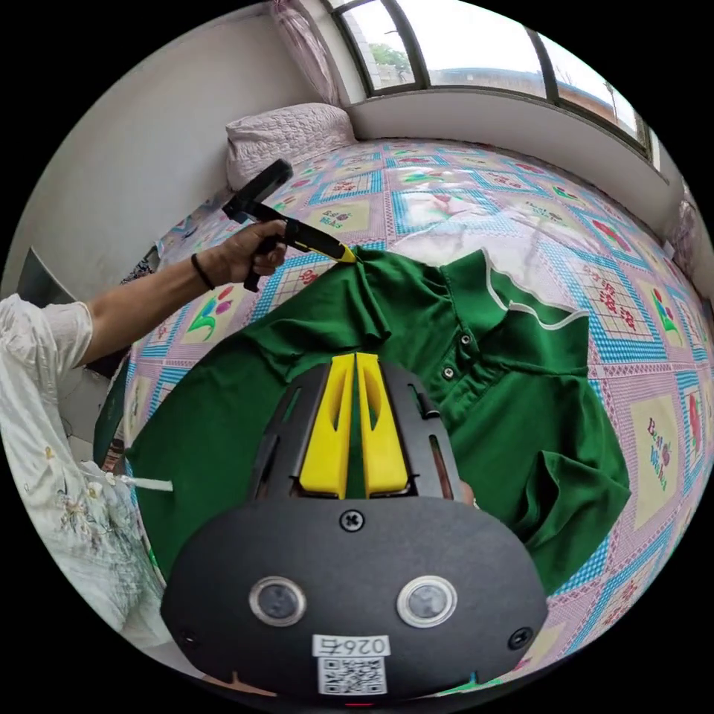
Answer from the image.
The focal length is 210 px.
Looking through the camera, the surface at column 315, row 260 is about 36 cm away.
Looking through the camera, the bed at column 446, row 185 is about 41 cm away.
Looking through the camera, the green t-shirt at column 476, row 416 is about 17 cm away.
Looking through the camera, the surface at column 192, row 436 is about 24 cm away.
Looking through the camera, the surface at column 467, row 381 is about 19 cm away.
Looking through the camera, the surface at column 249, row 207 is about 20 cm away.
